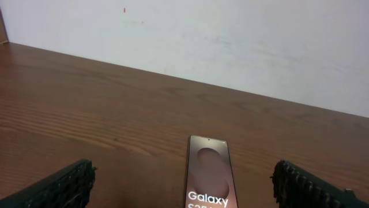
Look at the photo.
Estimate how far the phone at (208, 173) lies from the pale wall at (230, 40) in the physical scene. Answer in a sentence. They're about 405mm apart.
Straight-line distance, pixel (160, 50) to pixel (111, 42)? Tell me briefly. Roughly 145mm in a straight line.
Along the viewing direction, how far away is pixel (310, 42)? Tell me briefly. Depth: 552mm.
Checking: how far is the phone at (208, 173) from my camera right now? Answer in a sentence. The phone at (208, 173) sits about 296mm away.
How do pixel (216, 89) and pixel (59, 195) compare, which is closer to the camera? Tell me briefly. Looks like pixel (59, 195).
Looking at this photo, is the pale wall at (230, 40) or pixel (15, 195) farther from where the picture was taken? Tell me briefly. Looks like the pale wall at (230, 40).
